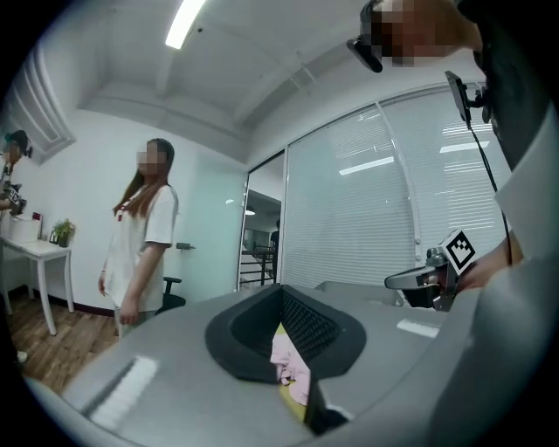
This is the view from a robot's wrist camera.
how far away is the point at (x=235, y=247) from the camera in this shot
(Unit: meters) Tell me briefly.
=> 2.06 metres.
Guess how far the point at (x=216, y=230) is from the lens. (Unit: meters) Tell me briefly.
=> The point at (x=216, y=230) sits about 1.87 metres away.
Need depth of the point at (x=178, y=276) from the camera. (Unit: meters) Tell me briefly.
=> 1.44 metres or so.
The point at (x=354, y=137) and the point at (x=251, y=236): how much farther off is the second one, in meters? Tell me briefly.
=> By about 1.77 metres.
From this vantage point, how far off is the point at (x=217, y=276), in meters? Tell me briefly.
=> 1.81 metres or so.
Can you tell how far the point at (x=355, y=133) is from the camera, in meters? Tell me briefly.
=> It's 0.99 metres away.
What distance separates the point at (x=235, y=247) from the point at (x=217, y=276), in meters? Tell me briefly.
=> approx 0.53 metres
